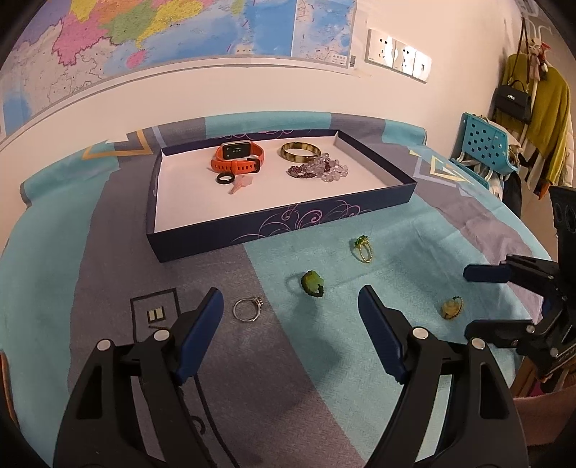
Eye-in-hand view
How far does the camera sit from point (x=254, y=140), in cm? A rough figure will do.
approx. 31cm
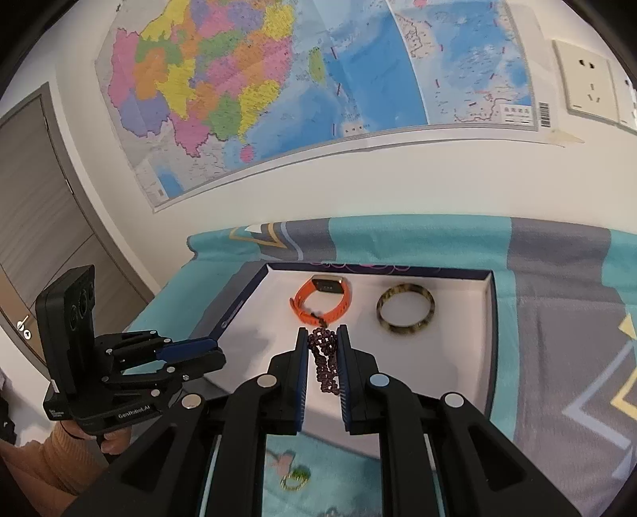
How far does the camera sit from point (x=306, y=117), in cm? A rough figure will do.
approx. 27cm
